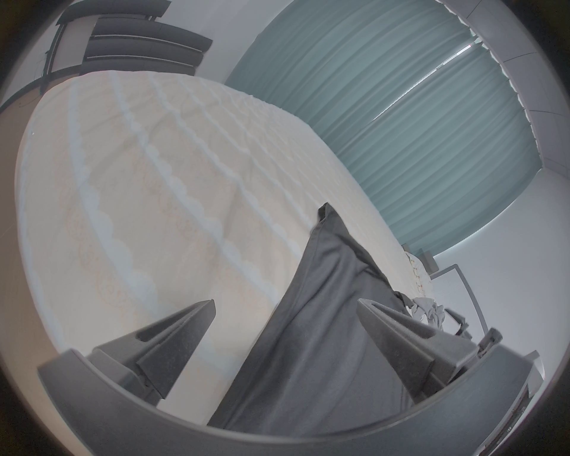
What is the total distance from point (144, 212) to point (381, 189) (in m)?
1.716

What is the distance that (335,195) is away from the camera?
451 mm

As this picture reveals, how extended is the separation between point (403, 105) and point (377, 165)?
637 mm

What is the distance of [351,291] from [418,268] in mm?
1377

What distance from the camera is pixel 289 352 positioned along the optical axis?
0.383 ft

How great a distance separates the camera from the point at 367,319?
74 mm

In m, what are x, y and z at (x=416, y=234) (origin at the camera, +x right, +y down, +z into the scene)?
(1.472, 0.072, 1.395)

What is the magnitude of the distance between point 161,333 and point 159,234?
0.084 metres

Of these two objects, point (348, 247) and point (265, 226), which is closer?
point (265, 226)

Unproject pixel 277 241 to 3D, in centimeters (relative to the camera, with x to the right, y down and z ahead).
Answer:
(-0.9, 1.7, 18.9)

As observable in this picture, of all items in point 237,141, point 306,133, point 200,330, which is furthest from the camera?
point 306,133

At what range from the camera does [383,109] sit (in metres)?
1.026

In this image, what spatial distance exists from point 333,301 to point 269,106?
767 mm

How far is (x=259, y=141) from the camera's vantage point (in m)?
0.299

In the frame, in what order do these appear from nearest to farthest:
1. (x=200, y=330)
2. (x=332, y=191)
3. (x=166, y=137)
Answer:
(x=200, y=330) → (x=166, y=137) → (x=332, y=191)

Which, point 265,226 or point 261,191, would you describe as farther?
point 261,191

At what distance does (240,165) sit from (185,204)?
4.48 inches

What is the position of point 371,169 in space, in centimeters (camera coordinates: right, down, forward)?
(85.2, -56.7, 132.9)

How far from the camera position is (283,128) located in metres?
0.493

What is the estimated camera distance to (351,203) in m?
0.549

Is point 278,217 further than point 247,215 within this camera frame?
Yes

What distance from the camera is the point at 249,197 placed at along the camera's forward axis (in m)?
0.193

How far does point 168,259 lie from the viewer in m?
0.099
